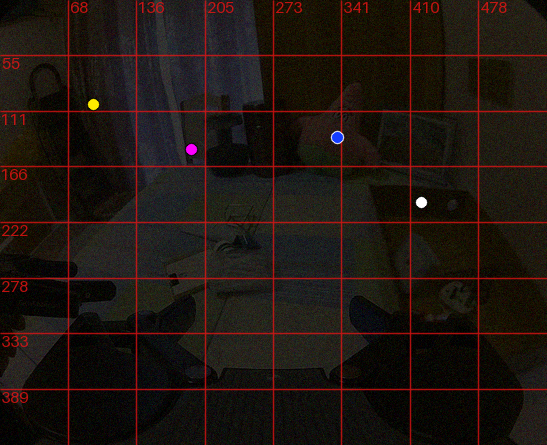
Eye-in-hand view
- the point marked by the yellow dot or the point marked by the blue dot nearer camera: The point marked by the blue dot.
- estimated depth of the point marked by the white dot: 16.3 in.
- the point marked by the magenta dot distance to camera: 56.6 in.
